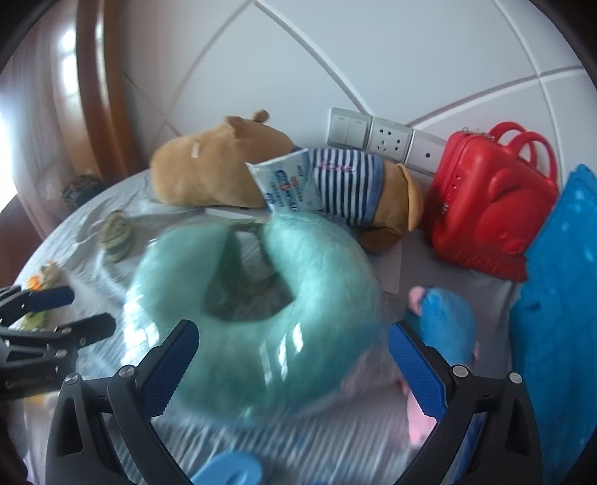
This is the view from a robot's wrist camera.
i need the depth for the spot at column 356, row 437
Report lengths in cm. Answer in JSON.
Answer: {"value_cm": 18.6}
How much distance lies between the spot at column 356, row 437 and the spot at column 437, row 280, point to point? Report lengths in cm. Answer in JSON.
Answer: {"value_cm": 27.4}
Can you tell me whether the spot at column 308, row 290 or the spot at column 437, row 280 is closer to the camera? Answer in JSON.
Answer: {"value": "spot at column 308, row 290"}
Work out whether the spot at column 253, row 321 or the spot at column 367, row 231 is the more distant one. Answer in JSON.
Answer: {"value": "spot at column 367, row 231"}
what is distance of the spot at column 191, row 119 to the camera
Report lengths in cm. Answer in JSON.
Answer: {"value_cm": 49.8}
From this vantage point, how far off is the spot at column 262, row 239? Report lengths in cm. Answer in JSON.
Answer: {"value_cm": 29.2}
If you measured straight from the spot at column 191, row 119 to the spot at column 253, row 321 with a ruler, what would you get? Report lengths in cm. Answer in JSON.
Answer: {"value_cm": 56.6}
